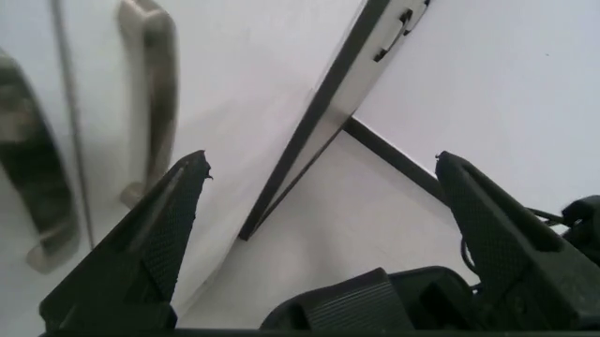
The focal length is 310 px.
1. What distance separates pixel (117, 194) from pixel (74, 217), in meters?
~0.028 meters
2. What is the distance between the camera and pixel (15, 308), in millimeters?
145 millimeters.
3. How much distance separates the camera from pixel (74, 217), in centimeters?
About 15.2 centimeters from the camera.
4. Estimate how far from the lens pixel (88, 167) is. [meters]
0.146 meters from the camera.
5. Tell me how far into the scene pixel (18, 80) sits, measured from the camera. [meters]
About 0.099 meters from the camera.
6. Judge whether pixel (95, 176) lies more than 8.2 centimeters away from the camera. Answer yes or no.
yes
